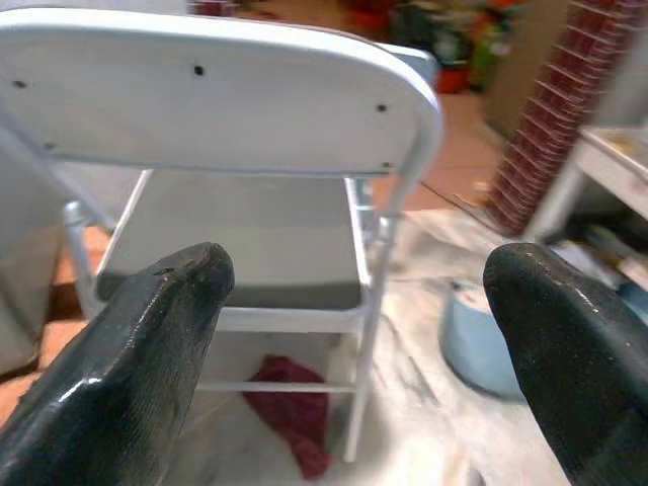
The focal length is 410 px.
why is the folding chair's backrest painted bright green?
it isn't green, the chair's backrest is a pale grey or white.
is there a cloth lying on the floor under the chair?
yes, there is
The surface at (57, 339): less than 1000 mm from camera? Answer yes or no.
yes
Which has more distance from the camera: the dark red rag at (293, 410) or the surface at (194, 302)? Reply in plain English.
My answer is the dark red rag at (293, 410).
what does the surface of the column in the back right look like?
it's covered in small dark red tiles with lighter lines between them.
Farther one, the surface at (278, 420) or the surface at (595, 76)? Reply in plain English.
Probably the surface at (595, 76).
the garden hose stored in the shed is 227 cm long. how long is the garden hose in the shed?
the garden hose is 227 cm long.
